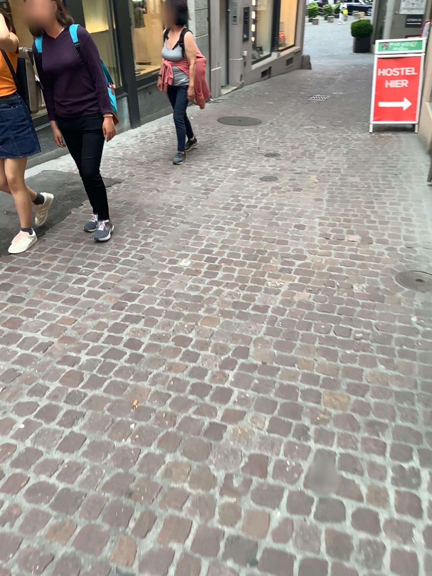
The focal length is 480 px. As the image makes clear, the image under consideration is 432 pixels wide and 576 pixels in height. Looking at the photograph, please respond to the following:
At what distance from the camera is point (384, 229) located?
3752 millimetres

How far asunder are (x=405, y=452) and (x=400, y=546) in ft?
1.29

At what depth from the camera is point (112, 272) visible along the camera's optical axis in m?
3.18

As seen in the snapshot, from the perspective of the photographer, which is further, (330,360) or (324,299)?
(324,299)

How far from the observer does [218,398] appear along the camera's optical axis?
83.0 inches

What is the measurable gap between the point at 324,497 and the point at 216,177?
378 cm

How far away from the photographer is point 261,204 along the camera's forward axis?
169 inches

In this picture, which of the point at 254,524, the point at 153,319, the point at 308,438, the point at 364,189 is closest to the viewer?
the point at 254,524

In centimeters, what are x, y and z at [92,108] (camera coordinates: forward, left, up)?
(325, 83, 118)

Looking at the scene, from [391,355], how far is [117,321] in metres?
1.45

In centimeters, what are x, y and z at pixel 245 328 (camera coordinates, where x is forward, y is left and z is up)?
(258, -16, -25)

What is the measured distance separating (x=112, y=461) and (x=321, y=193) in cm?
339

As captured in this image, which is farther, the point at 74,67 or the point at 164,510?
the point at 74,67

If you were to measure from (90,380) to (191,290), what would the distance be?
3.11 ft

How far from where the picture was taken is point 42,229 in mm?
3779

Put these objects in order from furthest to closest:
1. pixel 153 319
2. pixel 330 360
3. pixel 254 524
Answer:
1. pixel 153 319
2. pixel 330 360
3. pixel 254 524

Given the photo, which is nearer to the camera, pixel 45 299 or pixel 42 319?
pixel 42 319

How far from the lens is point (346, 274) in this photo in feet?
10.2

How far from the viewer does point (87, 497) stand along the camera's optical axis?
1666 mm

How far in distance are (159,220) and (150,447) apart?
240 centimetres

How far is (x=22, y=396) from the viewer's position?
84.0 inches

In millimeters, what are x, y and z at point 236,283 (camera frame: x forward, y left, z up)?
(3031, -134, -11)

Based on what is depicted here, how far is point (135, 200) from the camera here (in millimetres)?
4352
